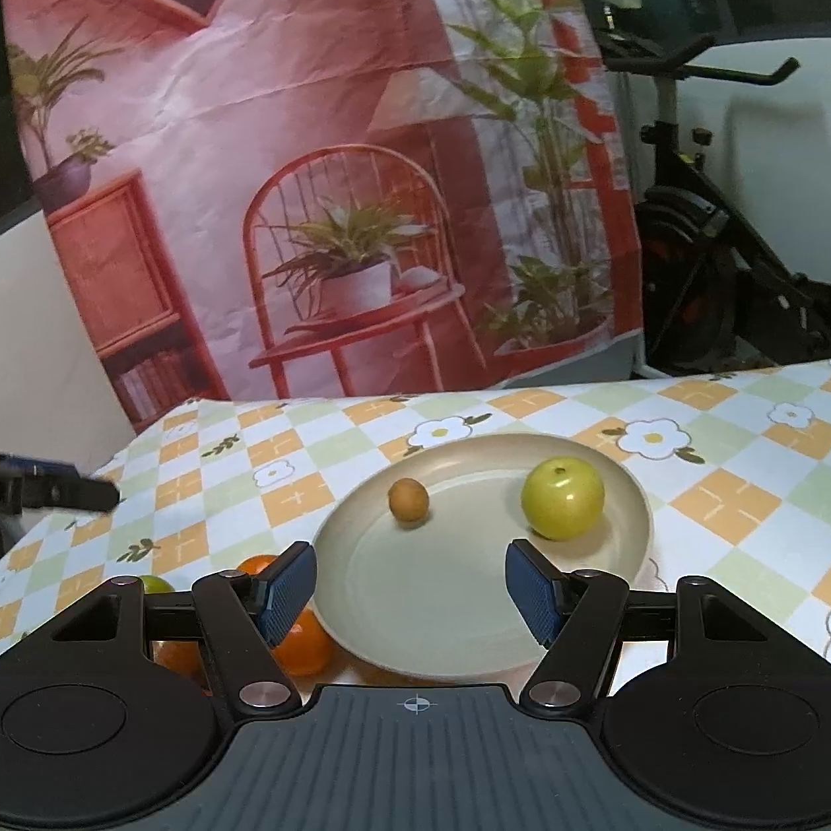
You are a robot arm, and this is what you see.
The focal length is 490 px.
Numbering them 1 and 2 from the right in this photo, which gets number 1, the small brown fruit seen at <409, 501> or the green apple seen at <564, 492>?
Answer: the green apple
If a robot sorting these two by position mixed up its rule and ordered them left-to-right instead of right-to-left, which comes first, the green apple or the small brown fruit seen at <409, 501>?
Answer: the small brown fruit
